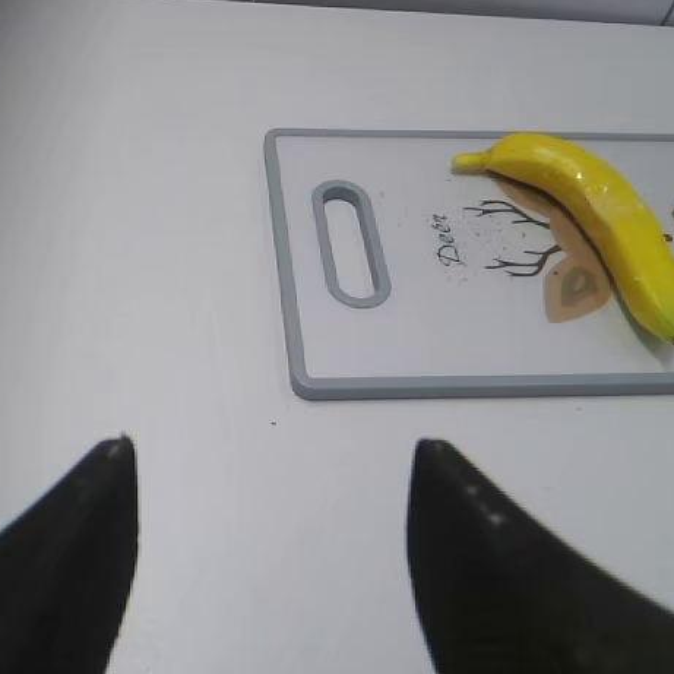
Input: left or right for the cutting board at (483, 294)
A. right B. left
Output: A. right
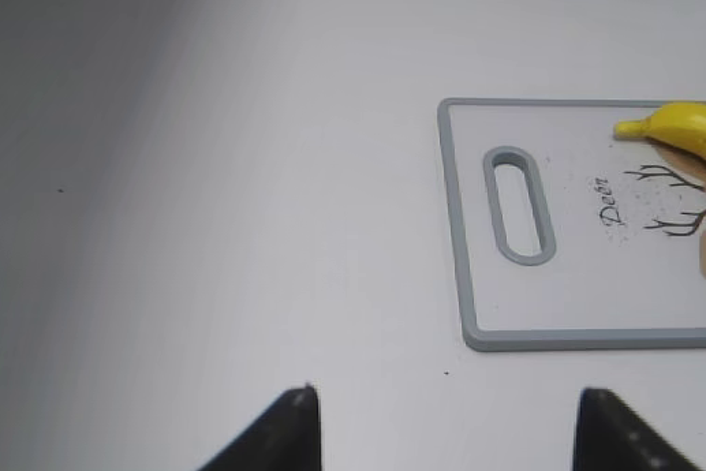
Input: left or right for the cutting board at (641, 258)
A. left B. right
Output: B. right
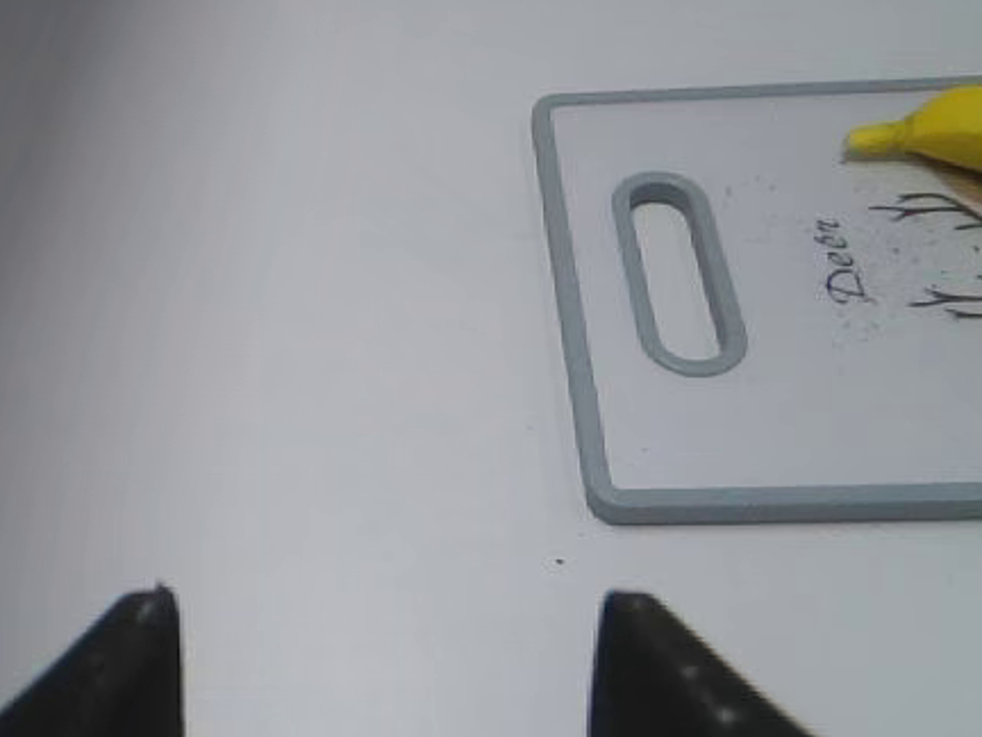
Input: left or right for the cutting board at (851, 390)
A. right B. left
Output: A. right
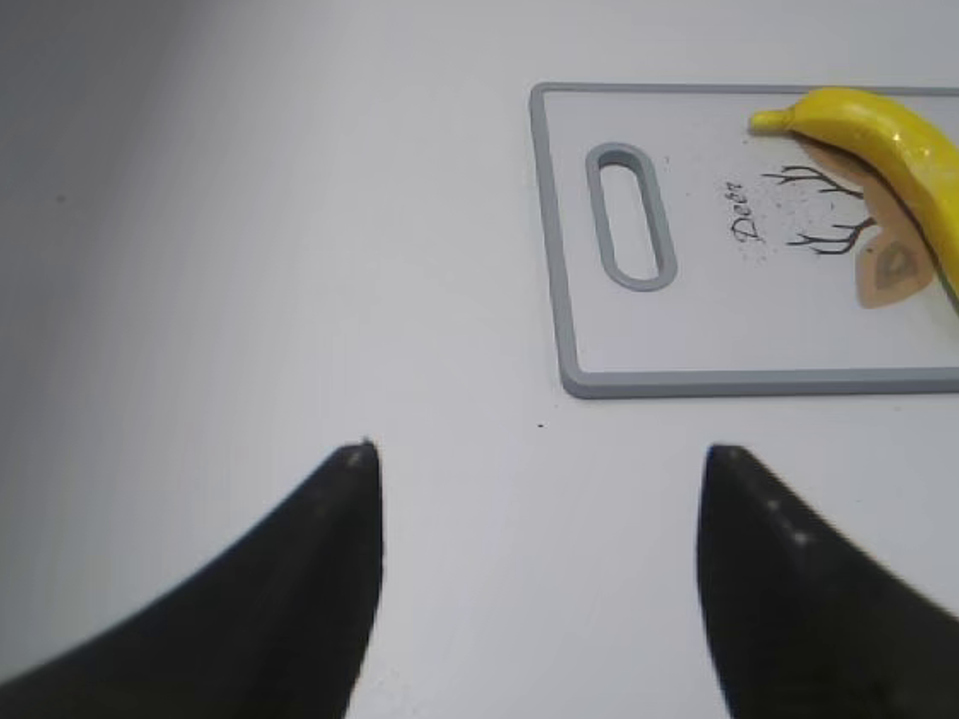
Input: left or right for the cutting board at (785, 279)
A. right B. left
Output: A. right
